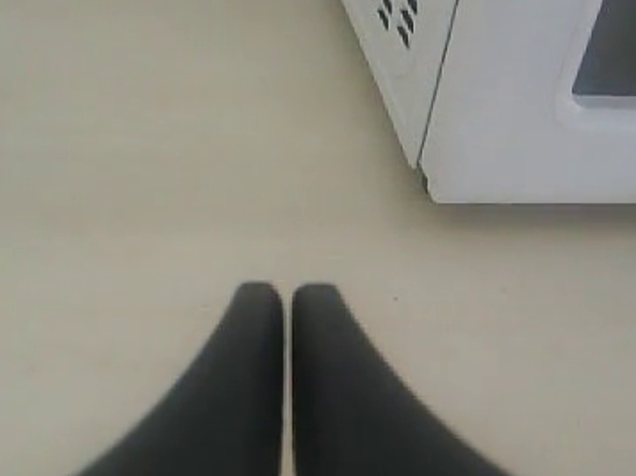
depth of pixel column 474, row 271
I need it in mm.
415 mm, roughly.
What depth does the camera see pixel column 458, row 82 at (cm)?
Depth: 39.7 cm.
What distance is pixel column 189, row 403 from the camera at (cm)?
8.4 cm or so.
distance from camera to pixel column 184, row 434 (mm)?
About 78 mm from the camera.
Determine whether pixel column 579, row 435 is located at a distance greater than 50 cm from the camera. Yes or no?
No
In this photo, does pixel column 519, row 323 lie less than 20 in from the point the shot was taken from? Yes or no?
Yes
